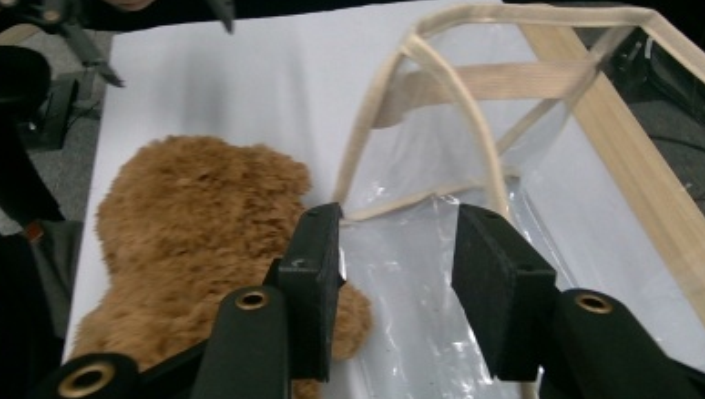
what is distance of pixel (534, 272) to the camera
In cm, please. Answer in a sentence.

Pixel (534, 272) lies at roughly 7.0 centimetres from the camera.

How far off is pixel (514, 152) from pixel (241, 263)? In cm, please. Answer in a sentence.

Measured point to point, pixel (241, 263) and pixel (514, 152) are 30.5 centimetres apart.

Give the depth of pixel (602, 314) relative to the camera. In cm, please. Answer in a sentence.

In camera coordinates, pixel (602, 314) has a depth of 6.3 centimetres.

